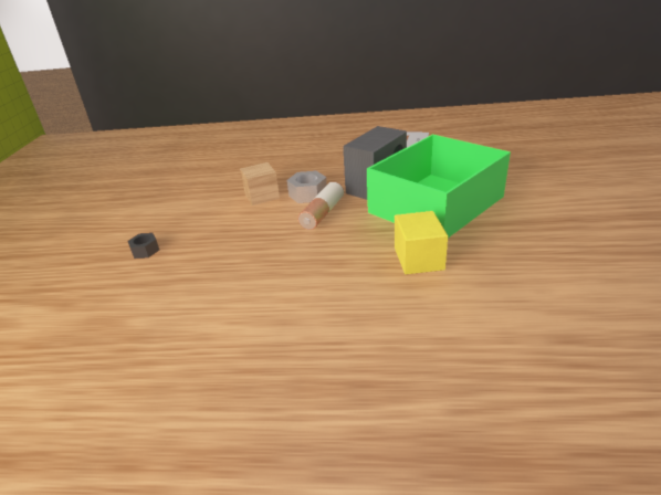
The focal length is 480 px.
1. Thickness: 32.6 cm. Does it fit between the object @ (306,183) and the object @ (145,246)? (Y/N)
N
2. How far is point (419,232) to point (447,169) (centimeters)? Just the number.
17.4
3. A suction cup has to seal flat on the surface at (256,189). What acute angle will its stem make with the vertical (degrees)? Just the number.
90
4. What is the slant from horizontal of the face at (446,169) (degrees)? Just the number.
90
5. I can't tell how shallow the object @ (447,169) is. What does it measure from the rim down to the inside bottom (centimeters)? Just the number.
4.8
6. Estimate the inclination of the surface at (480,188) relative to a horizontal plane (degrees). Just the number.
90
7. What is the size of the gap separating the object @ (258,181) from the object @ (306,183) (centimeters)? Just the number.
1.1
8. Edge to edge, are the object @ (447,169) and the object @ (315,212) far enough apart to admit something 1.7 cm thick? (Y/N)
Y
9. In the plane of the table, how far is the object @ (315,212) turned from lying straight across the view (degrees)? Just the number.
66
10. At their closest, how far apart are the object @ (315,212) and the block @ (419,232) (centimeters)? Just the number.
8.2
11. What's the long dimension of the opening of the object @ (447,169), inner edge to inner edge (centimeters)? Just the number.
10.6
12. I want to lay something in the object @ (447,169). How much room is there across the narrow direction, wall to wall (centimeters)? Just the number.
8.7
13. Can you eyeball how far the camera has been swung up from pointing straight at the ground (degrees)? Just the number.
57
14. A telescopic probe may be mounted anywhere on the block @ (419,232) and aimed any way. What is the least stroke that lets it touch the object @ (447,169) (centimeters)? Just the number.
1.0
